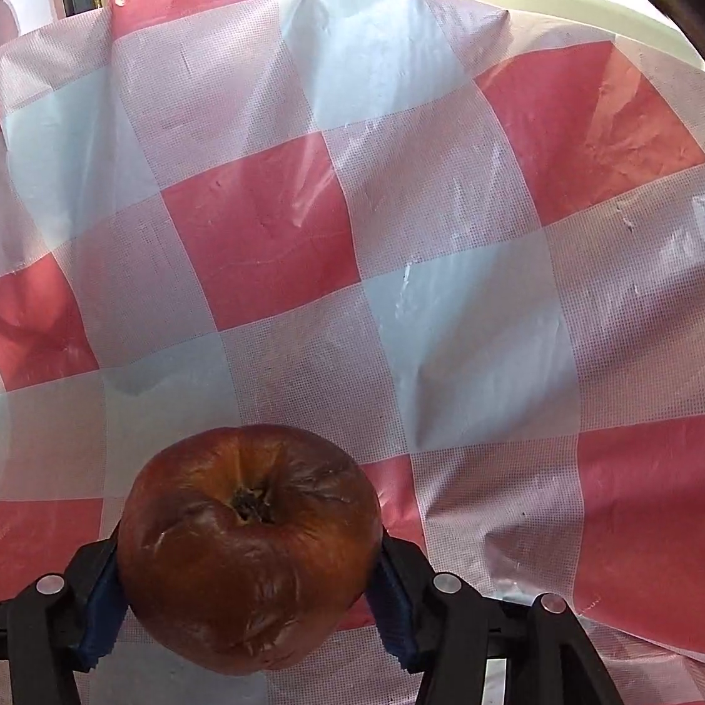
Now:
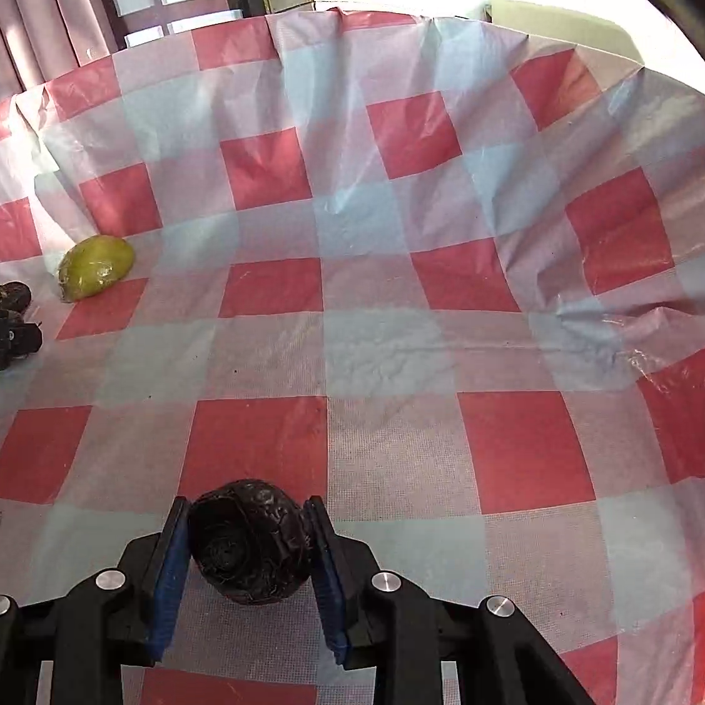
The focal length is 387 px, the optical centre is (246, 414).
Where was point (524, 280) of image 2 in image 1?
[457, 537]
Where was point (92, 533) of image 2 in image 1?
out of view
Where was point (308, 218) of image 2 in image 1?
[95, 407]
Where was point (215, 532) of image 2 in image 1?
moved
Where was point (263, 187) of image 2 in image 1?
[34, 352]
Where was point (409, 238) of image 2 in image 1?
hidden
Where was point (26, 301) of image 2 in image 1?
out of view
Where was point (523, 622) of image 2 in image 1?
on the gripper
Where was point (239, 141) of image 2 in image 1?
out of view
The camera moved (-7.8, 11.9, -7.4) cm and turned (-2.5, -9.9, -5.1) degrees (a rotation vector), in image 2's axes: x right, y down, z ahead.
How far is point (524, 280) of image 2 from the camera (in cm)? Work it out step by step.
Same point in image 1: (457, 537)
Lens distortion: too large to triangulate
Estimated depth: about 17.0 cm
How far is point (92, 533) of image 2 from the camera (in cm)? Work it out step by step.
Same point in image 1: out of view, so can't triangulate
Estimated depth: about 14.2 cm
